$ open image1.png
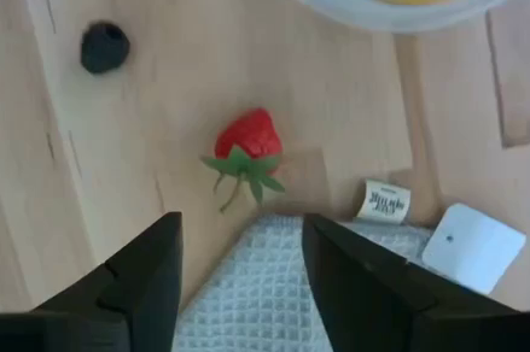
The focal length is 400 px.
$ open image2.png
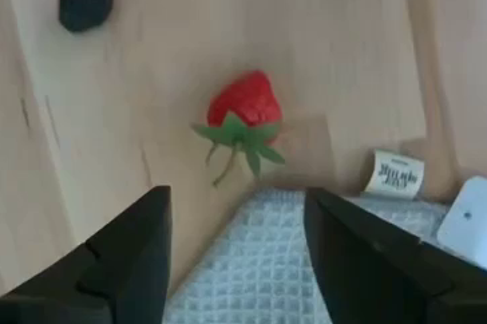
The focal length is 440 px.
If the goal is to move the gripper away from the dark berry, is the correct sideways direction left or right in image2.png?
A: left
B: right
B: right
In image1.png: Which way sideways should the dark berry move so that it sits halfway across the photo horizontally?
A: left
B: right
B: right
